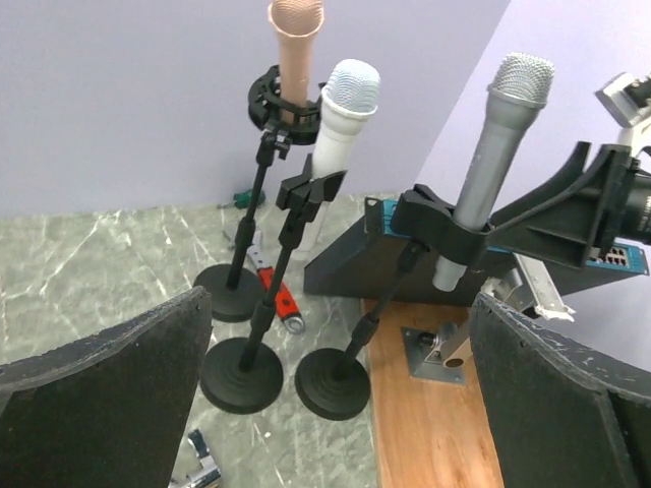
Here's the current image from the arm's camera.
Q1. which is nearer, the spot at pixel (639, 47) or the grey microphone at (497, 153)
1) the grey microphone at (497, 153)
2) the spot at pixel (639, 47)
A1. 1

Q2. Tell which is farther away: the spot at pixel (151, 465) or the spot at pixel (642, 378).
1) the spot at pixel (151, 465)
2) the spot at pixel (642, 378)
A2. 1

Q3. which of the spot at pixel (322, 267) and the spot at pixel (438, 302) does the camera see from farther away
1) the spot at pixel (322, 267)
2) the spot at pixel (438, 302)
A3. 2

